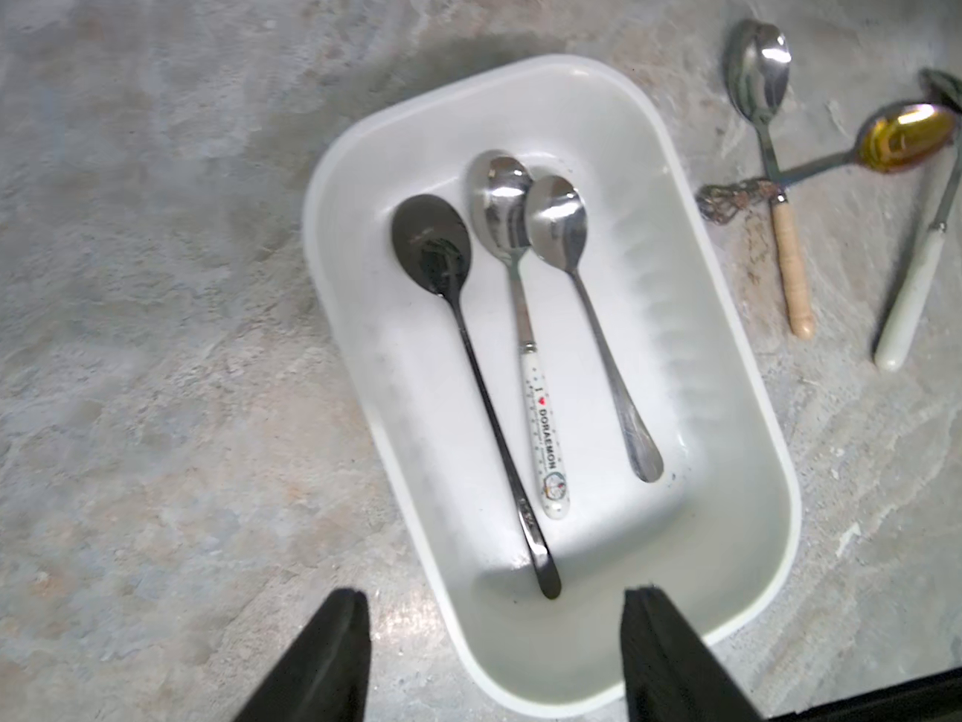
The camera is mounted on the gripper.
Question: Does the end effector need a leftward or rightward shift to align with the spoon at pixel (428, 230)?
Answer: To center on the spoon at pixel (428, 230), the arm must translate left.

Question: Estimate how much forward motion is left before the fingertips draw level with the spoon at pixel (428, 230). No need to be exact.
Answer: Moving straight along its axis, the tool tip reaches the level of the spoon at pixel (428, 230) after 7 in.

